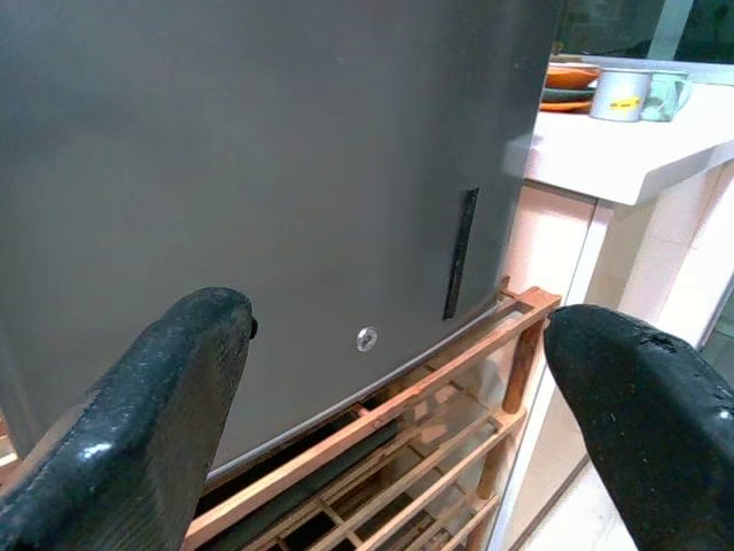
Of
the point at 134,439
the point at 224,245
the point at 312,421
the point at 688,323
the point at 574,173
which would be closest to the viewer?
the point at 134,439

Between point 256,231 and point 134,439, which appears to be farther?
point 256,231

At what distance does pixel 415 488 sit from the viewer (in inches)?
21.51

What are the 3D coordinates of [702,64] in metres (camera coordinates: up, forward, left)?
(0.402, 0.901, -0.651)

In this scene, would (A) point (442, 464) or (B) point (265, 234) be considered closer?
(B) point (265, 234)

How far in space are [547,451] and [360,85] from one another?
0.64 metres

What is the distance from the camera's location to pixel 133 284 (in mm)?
206

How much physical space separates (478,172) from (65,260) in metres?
0.28

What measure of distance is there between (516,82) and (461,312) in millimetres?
200

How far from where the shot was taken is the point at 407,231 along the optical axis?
12.88 inches

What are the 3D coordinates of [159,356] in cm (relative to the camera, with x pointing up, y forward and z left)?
(-1.2, 6.7, 3.0)

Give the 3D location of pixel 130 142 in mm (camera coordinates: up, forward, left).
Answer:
(51, 184, 94)

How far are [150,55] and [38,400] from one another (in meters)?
0.15

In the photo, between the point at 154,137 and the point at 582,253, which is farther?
the point at 582,253

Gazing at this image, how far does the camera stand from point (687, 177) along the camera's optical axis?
565 mm

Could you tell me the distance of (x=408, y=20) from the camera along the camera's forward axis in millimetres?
259

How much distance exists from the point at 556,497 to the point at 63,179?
0.95 m

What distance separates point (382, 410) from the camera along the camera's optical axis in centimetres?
36.2

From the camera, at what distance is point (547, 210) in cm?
51.6

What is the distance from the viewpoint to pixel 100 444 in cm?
5.4

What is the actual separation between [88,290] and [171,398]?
0.530 feet

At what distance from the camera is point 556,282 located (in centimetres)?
53.3

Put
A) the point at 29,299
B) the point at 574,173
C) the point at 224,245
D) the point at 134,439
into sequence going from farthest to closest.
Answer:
1. the point at 574,173
2. the point at 224,245
3. the point at 29,299
4. the point at 134,439
